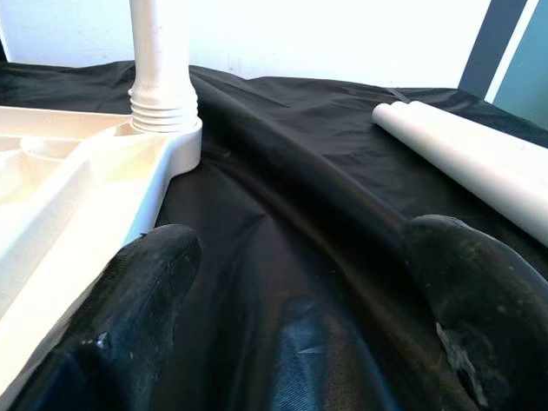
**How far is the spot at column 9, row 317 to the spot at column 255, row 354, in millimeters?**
That's roughly 119 millimeters.

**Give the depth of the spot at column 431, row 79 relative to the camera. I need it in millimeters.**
681 millimeters or so.

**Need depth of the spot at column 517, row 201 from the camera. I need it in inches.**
10.3 inches.

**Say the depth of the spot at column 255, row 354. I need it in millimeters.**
Maybe 152 millimeters.

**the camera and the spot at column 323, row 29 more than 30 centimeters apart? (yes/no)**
yes

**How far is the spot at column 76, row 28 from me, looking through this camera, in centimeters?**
Depth: 51.9 centimeters.

